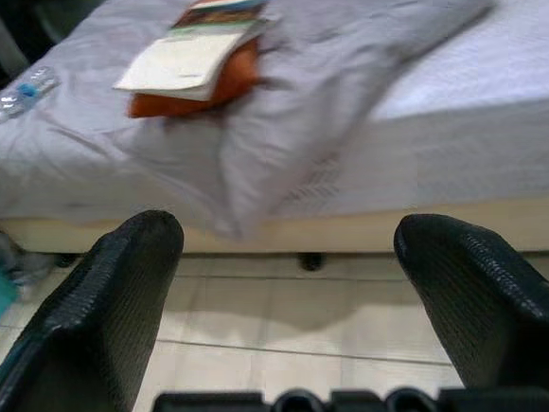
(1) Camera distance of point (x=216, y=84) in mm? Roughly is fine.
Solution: 585 mm
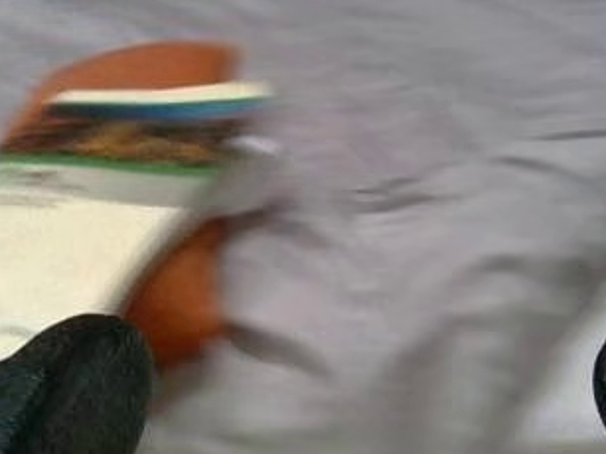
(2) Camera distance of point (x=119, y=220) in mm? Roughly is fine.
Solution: 476 mm
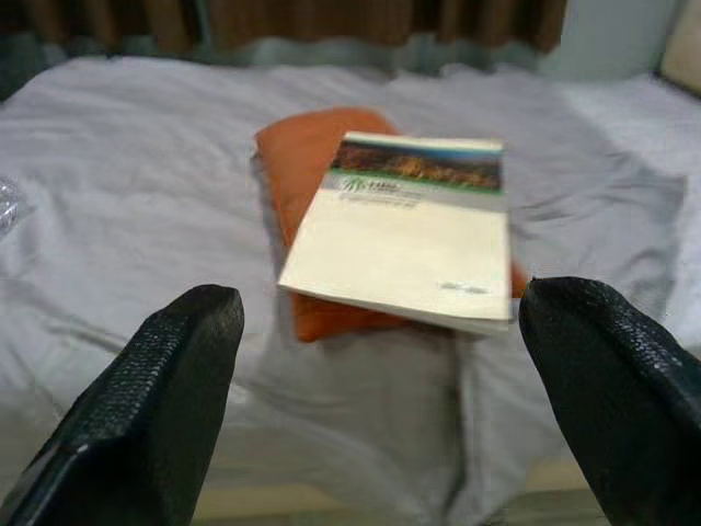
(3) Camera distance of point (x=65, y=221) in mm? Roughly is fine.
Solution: 577 mm
